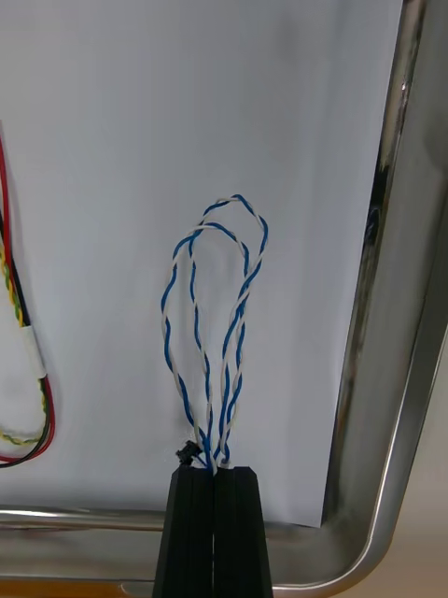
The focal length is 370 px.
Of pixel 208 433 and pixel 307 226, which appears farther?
pixel 208 433

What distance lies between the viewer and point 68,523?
0.584ft

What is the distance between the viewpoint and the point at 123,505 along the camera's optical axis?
0.184 meters

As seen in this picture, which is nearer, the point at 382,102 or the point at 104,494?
the point at 382,102

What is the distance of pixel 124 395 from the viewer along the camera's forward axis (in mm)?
167

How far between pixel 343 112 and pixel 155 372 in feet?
0.423

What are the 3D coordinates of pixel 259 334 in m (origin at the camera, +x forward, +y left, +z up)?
(0.159, -0.018, -0.016)

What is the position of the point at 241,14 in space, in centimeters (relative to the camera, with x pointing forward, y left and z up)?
(12.6, -0.9, 9.9)

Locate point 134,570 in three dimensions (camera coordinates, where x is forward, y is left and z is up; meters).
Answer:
(0.164, 0.037, -0.123)

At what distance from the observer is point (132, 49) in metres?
0.129

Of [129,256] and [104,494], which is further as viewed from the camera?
[104,494]

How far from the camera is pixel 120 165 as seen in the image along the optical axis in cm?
13.9

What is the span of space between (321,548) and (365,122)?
0.188 meters

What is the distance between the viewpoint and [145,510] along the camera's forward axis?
7.27 inches

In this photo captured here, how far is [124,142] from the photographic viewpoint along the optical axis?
13.7 centimetres

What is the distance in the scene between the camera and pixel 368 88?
0.134 metres

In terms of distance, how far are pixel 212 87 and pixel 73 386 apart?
13.6 cm

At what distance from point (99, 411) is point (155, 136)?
12.1 centimetres

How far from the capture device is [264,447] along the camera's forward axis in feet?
0.572

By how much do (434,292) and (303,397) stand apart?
72 mm

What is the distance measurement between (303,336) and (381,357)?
0.104 feet
